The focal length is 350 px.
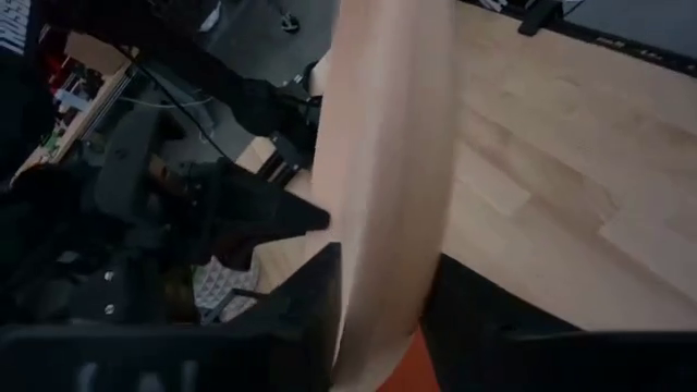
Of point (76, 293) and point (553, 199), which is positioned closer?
point (76, 293)

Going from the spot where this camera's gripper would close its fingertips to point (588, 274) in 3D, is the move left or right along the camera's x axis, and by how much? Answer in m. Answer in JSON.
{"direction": "right", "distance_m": 0.246}

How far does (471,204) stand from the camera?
48.2cm

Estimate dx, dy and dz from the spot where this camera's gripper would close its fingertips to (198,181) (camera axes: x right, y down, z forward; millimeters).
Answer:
(-108, -31, 116)

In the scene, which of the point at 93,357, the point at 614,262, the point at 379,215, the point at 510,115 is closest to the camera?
the point at 93,357

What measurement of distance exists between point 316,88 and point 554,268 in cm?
56.4

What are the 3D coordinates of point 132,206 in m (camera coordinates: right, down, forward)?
(-0.113, 0.004, 0.180)

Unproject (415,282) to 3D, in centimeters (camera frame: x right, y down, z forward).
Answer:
(1.7, 2.1, 9.1)

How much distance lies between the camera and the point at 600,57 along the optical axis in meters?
0.45

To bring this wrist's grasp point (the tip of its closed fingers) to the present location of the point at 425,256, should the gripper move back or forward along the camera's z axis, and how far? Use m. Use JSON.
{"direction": "back", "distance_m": 0.020}

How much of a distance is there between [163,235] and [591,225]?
0.42 m

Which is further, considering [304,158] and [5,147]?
[304,158]

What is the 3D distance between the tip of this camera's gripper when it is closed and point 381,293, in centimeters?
2.2

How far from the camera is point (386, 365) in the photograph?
9.8cm

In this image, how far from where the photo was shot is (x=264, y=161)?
0.77m

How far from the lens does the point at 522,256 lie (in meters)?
0.42

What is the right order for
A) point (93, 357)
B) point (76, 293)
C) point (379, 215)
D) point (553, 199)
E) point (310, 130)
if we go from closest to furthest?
point (93, 357) < point (379, 215) < point (76, 293) < point (553, 199) < point (310, 130)

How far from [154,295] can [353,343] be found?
0.16 meters

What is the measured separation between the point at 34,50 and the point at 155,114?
0.14 m

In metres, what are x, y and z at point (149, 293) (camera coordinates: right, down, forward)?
(-0.116, 0.054, 0.202)

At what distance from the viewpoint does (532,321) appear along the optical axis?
60mm

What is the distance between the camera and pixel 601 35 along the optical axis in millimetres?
463

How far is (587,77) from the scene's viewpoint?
17.82 inches

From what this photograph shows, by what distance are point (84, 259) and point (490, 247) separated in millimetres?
413

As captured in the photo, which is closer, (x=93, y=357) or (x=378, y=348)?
(x=93, y=357)

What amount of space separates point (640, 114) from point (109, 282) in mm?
535

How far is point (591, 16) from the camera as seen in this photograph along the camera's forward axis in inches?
18.94
